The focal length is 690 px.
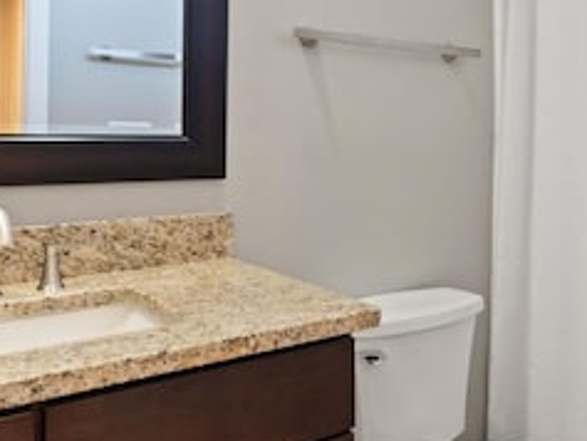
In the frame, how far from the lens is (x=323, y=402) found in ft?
3.73

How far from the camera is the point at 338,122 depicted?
1.75 metres

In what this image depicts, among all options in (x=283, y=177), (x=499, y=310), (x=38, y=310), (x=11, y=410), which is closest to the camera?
(x=11, y=410)

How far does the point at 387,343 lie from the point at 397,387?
0.12 m

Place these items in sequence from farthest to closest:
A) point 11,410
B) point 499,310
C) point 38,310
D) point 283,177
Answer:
point 499,310 → point 283,177 → point 38,310 → point 11,410

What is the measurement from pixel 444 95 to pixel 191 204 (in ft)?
2.65

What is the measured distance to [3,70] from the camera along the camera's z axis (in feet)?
4.51

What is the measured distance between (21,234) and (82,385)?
22.1 inches

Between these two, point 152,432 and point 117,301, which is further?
point 117,301

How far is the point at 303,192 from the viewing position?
172 centimetres

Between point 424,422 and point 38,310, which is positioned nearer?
point 38,310

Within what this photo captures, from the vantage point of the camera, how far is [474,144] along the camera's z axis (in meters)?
2.01

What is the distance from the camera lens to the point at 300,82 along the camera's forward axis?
168 cm

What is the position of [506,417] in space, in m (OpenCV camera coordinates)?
(0.67, 0.60, 2.13)

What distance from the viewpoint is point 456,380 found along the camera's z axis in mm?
1764

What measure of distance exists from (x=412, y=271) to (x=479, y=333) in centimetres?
38

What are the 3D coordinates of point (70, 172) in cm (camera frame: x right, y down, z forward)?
(-43, -11, 145)

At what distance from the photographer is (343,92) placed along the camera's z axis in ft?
5.71

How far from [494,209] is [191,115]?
3.34 feet

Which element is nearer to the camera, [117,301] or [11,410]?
[11,410]

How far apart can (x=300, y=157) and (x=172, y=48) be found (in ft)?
1.33

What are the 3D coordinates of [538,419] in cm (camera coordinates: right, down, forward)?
(74, 58, 203)

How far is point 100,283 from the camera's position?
1.41 metres
